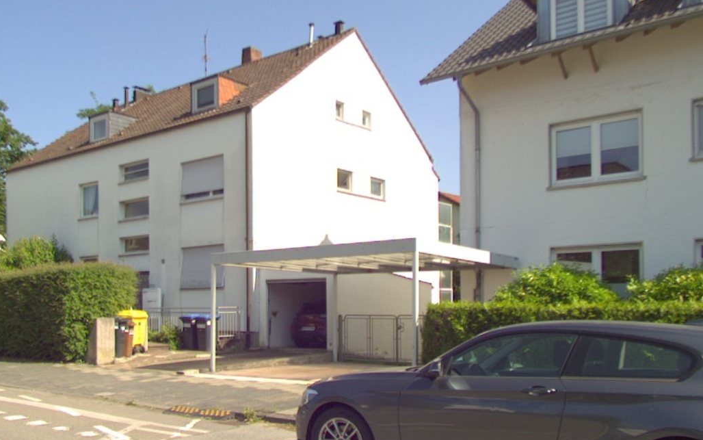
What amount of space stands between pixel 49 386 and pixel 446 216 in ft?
82.4

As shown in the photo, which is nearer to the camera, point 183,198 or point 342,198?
point 183,198

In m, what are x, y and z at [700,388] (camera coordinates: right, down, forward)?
(2.22, 1.07, 4.69)

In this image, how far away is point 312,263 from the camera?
20.4 m

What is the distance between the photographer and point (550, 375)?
17.3 feet

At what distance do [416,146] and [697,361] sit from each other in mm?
26230

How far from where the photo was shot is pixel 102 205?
2592 cm

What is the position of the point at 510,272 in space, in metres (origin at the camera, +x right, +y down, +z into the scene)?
(3.67, 1.23, 16.82)

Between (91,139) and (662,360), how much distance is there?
25.3 m

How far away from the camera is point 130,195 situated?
25900 mm

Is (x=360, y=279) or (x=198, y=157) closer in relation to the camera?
(x=360, y=279)

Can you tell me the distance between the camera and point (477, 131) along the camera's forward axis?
17557 millimetres

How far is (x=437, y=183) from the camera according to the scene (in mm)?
32665

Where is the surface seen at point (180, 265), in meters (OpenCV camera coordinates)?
(-5.97, 1.50, 23.17)

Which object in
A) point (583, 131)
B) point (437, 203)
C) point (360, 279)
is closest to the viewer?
point (583, 131)

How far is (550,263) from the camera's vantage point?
13.9 m

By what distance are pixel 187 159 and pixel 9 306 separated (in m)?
8.21

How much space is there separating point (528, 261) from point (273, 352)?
6507mm

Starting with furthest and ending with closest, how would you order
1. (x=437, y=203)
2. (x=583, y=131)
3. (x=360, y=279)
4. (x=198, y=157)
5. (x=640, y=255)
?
(x=437, y=203) → (x=198, y=157) → (x=360, y=279) → (x=583, y=131) → (x=640, y=255)

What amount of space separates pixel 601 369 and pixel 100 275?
14.2 meters

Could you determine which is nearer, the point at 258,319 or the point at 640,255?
the point at 640,255

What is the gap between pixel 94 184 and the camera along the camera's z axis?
27.0m

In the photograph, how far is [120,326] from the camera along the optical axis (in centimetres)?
1692
